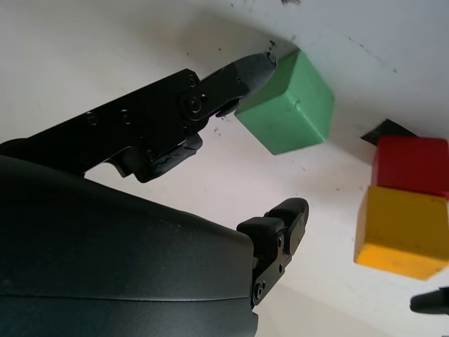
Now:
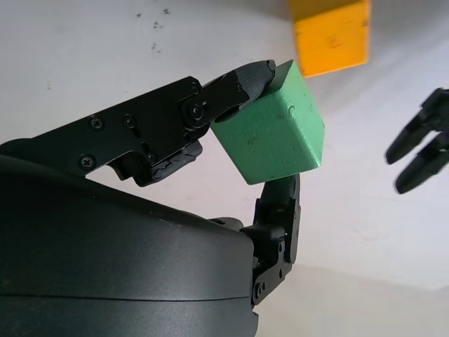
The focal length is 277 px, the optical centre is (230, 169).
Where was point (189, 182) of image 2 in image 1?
[212, 215]
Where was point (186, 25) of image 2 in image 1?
hidden
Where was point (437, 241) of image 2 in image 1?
[431, 322]
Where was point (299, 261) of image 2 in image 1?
[294, 286]
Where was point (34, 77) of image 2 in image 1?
[85, 107]
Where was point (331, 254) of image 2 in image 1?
[325, 293]
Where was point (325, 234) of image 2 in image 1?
[326, 282]
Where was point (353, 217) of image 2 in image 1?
[357, 283]
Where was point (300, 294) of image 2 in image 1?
[286, 313]
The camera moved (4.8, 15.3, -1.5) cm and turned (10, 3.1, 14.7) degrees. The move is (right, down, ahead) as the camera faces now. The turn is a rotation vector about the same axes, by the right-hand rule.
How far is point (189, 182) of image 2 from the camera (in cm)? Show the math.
In image 1: (212, 215)
Lens distortion: small
Corrected for the turn = (212, 215) rotated by (-10, -3.1, -14.7) degrees = (215, 272)
Disparity in y = 272 − 182 = 90 px
Pixels from centre = 272 − 169 = 103 px
Depth = (focal length × move down − pixels from centre × move ahead) / disparity = (277 × 15.3 − 103 × (-1.5)) / 90 = (4238.1 − (-154.5)) / 90 = 4392.6 / 90 = 48.8 cm
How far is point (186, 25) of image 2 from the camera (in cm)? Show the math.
In image 1: hidden, so can't triangulate
Depth by eye ≈ 28.7 cm
